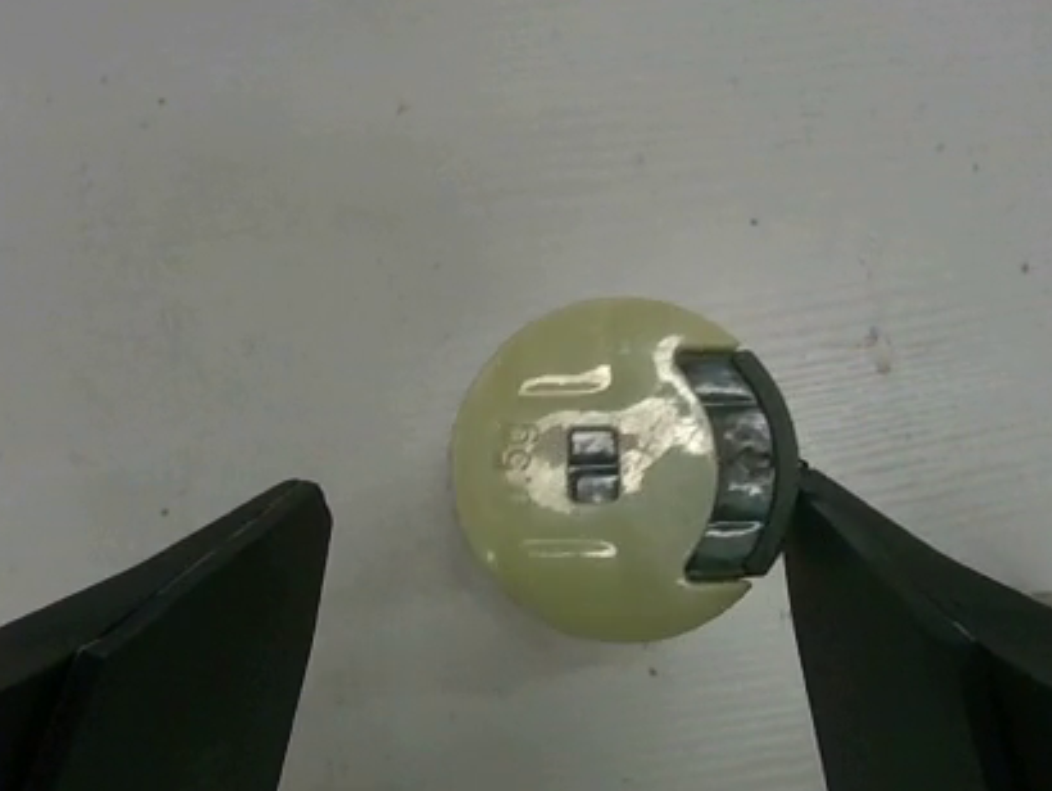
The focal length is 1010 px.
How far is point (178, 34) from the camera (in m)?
0.258
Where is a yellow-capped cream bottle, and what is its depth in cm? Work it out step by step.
Position in the image: (604, 468)
Opposite edges: (502, 347), (745, 590)
Apparent size = √((745 − 502)² + (590 − 347)²) = 344 px
Physical size ≈ 4.7 cm
Depth = focal length × physical size ÷ apparent size = 1010 × 4.7 ÷ 344 = 13.8 cm
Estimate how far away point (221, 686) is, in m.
0.109
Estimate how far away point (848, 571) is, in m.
0.114
